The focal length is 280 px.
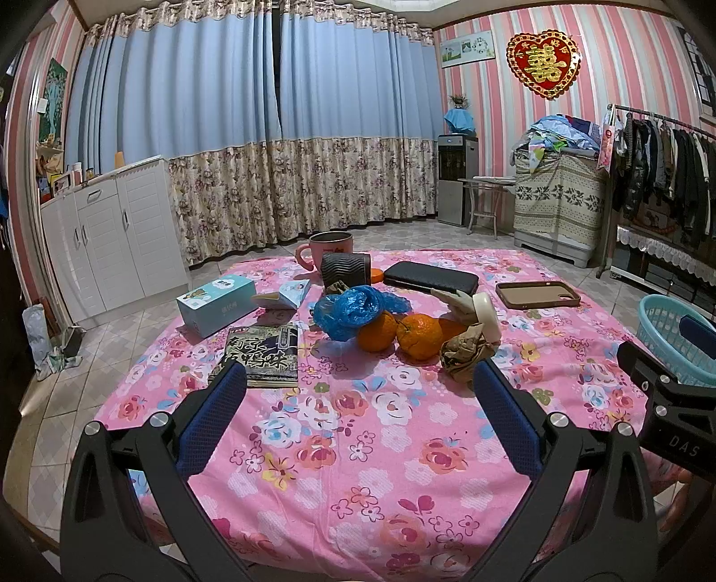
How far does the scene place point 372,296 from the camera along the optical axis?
275 mm

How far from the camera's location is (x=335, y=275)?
1.342 feet

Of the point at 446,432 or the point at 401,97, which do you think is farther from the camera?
the point at 401,97

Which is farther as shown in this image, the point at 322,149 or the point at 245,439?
the point at 322,149

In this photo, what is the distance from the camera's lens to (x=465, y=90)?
2433mm

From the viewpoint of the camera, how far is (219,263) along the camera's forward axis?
2.106 m

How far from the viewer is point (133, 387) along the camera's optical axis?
22.6 cm

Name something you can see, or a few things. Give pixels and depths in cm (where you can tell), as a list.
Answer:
- dark snack wrapper (263,355): 28.3 cm
- crumpled blue plastic bag (353,308): 26.4 cm
- pink mug (317,246): 47.5 cm
- crumpled brown paper wad (464,353): 22.9 cm
- blue mesh basket (675,336)
- black ribbed cup (345,269): 41.0 cm

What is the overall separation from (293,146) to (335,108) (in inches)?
22.29

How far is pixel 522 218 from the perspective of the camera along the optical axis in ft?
6.655

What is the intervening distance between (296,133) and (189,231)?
1.258 metres

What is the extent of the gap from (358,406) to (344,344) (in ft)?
0.317

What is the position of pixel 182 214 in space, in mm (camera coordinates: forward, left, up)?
(1849, 1405, 565)

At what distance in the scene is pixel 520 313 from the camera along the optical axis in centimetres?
34.6

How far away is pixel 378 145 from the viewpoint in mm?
2601

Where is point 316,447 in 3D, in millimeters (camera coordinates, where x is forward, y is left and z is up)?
(188, 32, -127)

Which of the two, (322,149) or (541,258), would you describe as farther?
(322,149)
